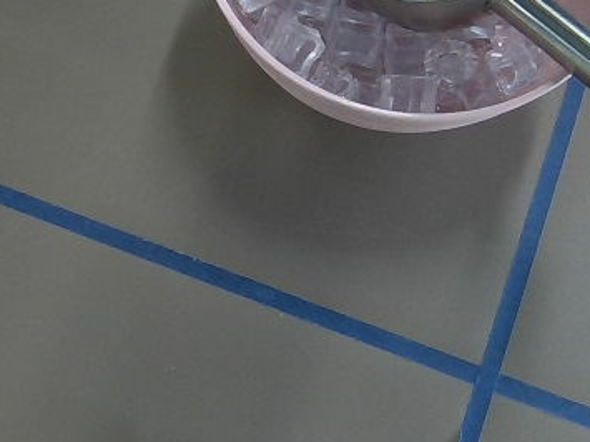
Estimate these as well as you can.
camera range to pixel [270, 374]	395mm
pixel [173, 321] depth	398mm
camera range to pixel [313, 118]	423mm
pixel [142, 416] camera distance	388mm
